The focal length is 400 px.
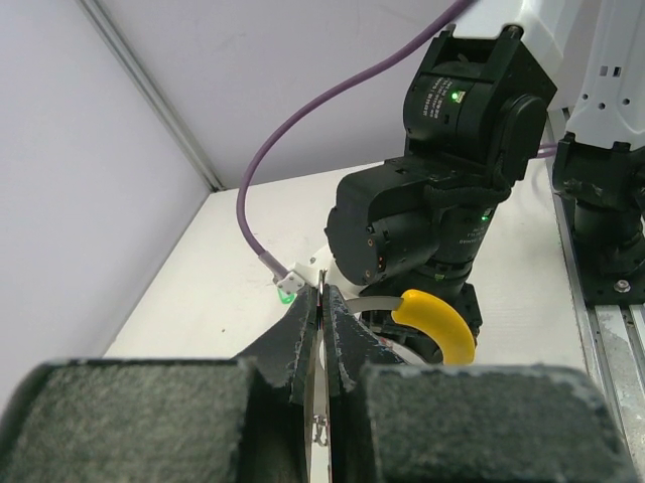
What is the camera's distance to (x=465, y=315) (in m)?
0.329

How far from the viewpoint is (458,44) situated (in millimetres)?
245

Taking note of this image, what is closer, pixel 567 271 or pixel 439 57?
pixel 439 57

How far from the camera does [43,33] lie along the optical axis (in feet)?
2.159

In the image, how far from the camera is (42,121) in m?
0.647

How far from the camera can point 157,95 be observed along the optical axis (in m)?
0.845

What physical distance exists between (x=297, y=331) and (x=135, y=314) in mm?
721

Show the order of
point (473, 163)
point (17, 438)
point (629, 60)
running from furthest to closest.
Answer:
1. point (629, 60)
2. point (473, 163)
3. point (17, 438)

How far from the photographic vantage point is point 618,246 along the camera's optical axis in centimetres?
43.2

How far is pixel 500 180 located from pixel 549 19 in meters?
0.093

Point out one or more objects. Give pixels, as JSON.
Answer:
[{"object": "green tag", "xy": [287, 298]}, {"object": "keyring", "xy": [438, 322]}]

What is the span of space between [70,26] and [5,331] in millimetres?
535

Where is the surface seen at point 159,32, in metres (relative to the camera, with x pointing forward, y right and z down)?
(0.746, -0.311, -0.406)

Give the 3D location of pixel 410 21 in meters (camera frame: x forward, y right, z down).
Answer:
(0.619, 0.139, -0.354)

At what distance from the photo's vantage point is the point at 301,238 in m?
0.690

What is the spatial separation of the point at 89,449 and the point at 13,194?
2.417 feet

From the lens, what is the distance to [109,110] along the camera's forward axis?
2.488ft
